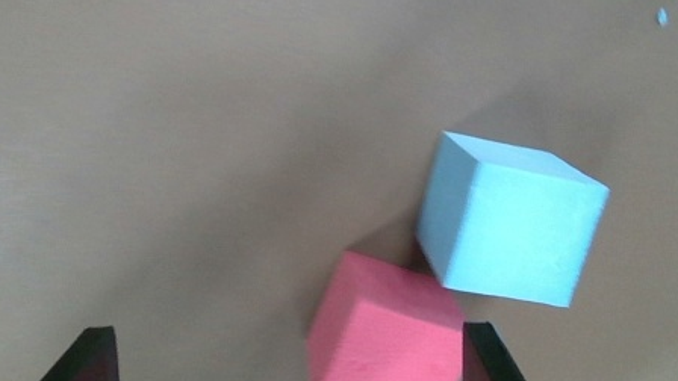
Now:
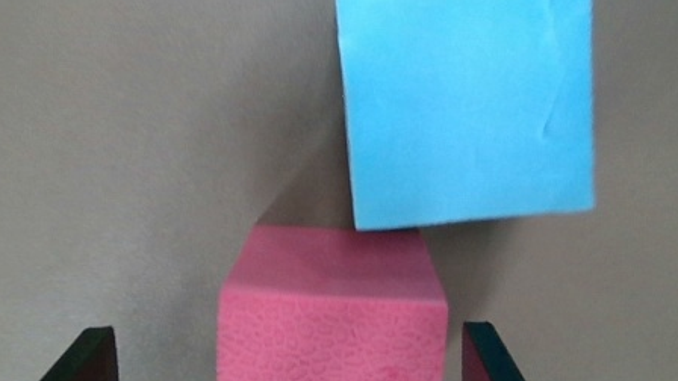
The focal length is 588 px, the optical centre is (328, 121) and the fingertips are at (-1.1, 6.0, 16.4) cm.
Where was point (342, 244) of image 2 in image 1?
[406, 279]
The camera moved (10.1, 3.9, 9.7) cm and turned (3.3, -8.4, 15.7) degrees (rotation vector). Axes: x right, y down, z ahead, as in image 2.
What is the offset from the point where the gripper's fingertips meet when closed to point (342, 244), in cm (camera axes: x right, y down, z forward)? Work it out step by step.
Match in image 1: (406, 279)
Lens distortion: small
Corrected for the turn = (406, 279) rotated by (-3.3, 8.4, -15.7) degrees = (545, 281)
Shift in x = 545 - 342 = 203 px
Pixels from centre = 545 - 328 = 217 px
Depth = (focal length * move right - pixels from centre * move ahead) / shift = (588 * 10.1 - 217 * 9.7) / 203 = (5938.8 - 2104.9) / 203 = 3833.9 / 203 = 18.9 cm
Right of the camera = (x - centre x) * depth / focal length = (342 - 328) * 18.9 / 588 = 0.4 cm
Down from the camera = (y - centre y) * depth / focal length = (244 - 121) * 18.9 / 588 = 4.0 cm
From the fingertips = (right, down, depth) - fingertips = (0.4, 4.0, 18.9) - (-1.1, 6.0, 16.4) = (1.5, -2.0, 2.5) cm
Would closing now pinch that exact spot? no
